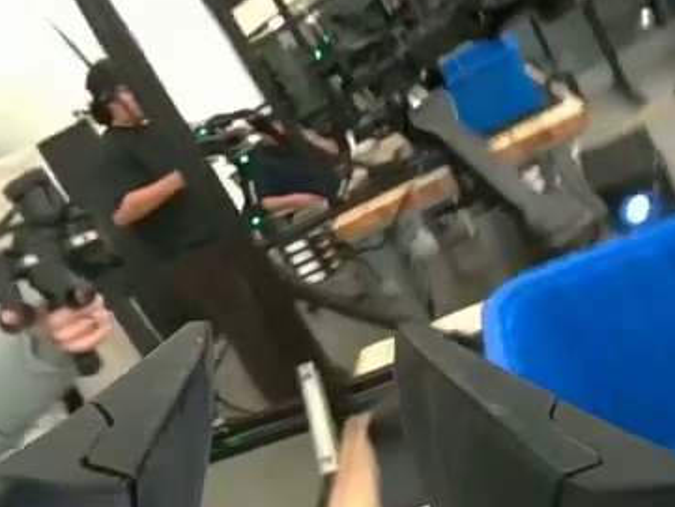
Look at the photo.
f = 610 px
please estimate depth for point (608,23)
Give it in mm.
Approximately 4716 millimeters.
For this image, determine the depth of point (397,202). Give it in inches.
Its depth is about 72.7 inches.
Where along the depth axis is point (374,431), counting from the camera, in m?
Close to 0.783 meters.
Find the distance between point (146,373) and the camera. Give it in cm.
8.0 centimeters, roughly.
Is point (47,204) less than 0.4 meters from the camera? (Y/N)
N
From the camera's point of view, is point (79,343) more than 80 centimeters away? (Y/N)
N
